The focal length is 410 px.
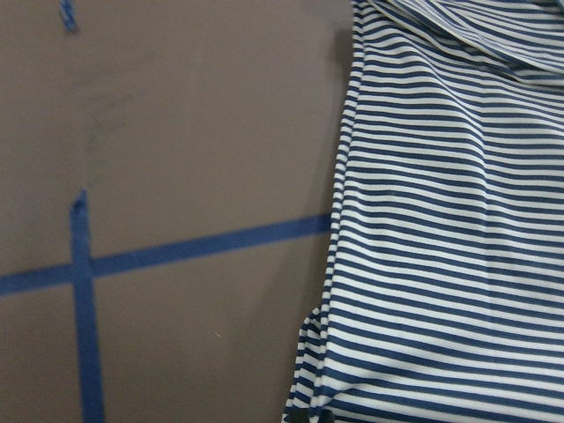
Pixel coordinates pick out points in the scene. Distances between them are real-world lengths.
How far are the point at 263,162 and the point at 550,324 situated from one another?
0.17m

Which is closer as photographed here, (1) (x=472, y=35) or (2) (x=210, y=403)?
(2) (x=210, y=403)

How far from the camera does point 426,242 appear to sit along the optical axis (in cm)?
22.3

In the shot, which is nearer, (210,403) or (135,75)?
(210,403)

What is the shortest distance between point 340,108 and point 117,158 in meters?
0.14

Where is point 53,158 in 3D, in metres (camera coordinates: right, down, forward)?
(-0.132, -0.032, 0.235)

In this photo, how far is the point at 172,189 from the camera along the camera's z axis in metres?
0.23

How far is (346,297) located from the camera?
201mm

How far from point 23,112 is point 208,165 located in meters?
0.12

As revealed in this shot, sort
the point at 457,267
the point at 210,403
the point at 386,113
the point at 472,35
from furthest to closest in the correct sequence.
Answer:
the point at 472,35, the point at 386,113, the point at 457,267, the point at 210,403

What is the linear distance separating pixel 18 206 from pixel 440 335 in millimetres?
233

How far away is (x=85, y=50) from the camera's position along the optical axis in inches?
10.35

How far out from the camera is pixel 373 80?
255 millimetres

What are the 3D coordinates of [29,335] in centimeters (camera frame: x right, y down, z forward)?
(-12.5, 6.0, 20.1)

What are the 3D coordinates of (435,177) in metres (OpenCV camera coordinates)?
(0.088, -0.021, 0.235)

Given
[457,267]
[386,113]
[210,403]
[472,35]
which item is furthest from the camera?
[472,35]

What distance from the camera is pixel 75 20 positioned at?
0.27 metres

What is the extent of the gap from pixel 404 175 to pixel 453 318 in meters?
0.08

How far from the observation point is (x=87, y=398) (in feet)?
0.63

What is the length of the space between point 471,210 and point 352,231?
6.9cm

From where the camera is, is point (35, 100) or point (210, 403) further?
point (35, 100)

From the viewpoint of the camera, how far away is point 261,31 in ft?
0.89

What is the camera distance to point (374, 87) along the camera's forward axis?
0.25 meters
